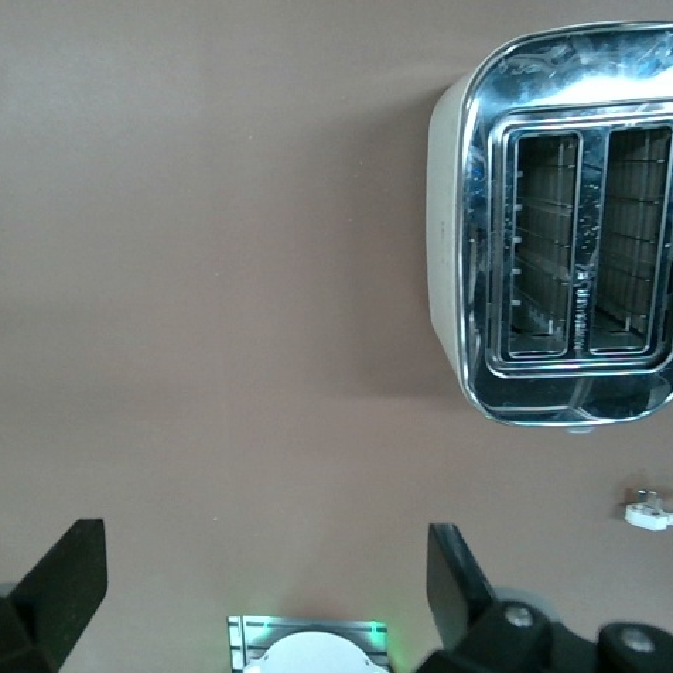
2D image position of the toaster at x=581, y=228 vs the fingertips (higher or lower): higher
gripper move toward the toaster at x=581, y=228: right 181mm, up 105mm, forward 183mm
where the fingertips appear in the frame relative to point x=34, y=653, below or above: above
